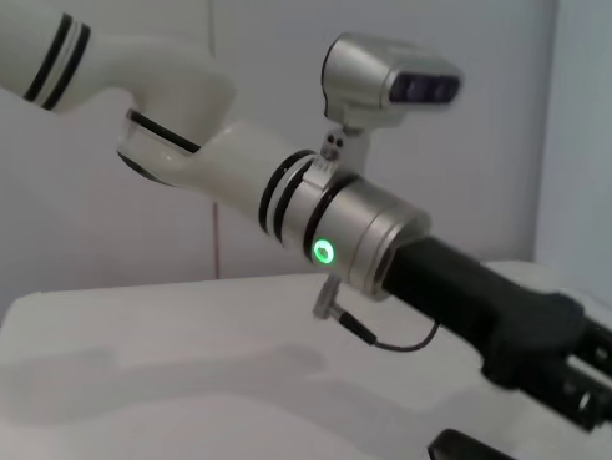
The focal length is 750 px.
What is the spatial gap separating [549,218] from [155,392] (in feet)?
1.461

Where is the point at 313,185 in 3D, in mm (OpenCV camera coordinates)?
(4, -24, 398)

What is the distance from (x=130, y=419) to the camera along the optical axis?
494 mm

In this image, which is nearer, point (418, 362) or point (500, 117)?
point (418, 362)

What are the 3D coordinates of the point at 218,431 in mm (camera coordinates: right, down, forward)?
(-55, 127, 473)

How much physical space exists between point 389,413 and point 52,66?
29.5 centimetres

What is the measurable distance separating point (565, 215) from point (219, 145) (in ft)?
1.456

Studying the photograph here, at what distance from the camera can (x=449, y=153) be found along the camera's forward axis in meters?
0.809

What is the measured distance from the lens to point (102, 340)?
0.623 m

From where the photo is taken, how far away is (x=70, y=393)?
1.766 feet

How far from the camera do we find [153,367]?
572 mm

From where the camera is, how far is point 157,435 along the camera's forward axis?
18.63 inches

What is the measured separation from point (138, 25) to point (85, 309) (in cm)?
27.0

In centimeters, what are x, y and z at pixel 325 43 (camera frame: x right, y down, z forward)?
(2.0, -18.6, 75.3)

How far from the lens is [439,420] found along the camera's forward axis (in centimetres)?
48.9

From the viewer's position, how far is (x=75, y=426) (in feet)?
1.614

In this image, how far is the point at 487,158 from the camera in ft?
2.678

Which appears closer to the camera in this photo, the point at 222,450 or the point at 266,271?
the point at 222,450

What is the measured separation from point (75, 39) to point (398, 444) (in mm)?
300

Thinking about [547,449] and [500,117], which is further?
[500,117]

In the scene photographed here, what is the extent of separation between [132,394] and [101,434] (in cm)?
5.0
